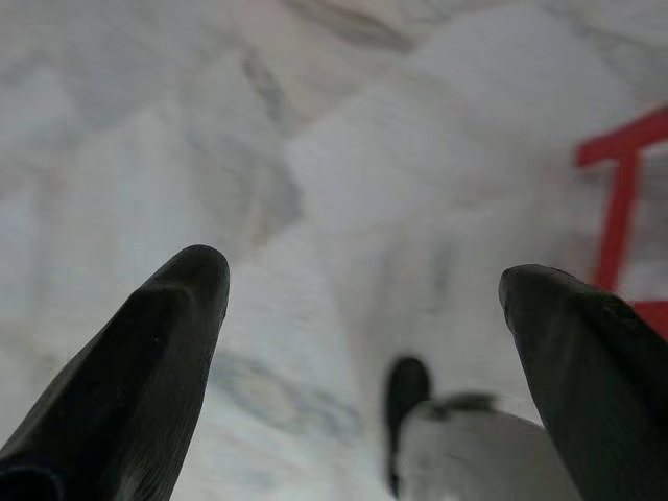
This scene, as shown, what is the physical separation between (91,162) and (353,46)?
21.10 inches

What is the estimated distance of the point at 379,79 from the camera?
0.775 metres

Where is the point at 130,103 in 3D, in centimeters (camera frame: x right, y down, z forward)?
(-38.9, -27.9, 80.3)

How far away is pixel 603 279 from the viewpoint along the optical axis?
1.726ft

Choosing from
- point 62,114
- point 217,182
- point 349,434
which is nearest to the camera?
point 349,434

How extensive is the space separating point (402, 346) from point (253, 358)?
22.4 cm

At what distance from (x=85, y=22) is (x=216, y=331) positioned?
988 mm

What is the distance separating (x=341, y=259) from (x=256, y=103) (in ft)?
1.095

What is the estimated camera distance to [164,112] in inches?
31.16

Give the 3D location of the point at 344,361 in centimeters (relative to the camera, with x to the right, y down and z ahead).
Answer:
(1.3, 16.3, 62.9)

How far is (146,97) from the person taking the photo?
80.1cm

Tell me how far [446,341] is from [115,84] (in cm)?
76.3

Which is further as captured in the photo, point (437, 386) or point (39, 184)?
point (39, 184)

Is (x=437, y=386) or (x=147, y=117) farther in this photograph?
(x=147, y=117)

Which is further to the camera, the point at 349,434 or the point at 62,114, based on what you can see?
the point at 62,114

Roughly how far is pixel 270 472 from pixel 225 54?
720 millimetres

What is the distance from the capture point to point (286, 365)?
63.5cm

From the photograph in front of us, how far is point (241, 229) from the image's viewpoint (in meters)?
0.687

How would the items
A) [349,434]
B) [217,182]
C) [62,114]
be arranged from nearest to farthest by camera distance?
1. [349,434]
2. [217,182]
3. [62,114]

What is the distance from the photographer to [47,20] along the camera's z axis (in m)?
0.837

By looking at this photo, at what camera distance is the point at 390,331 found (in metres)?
0.630

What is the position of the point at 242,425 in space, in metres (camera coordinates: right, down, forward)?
(-0.138, 0.258, 0.629)

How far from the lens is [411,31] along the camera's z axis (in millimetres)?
802
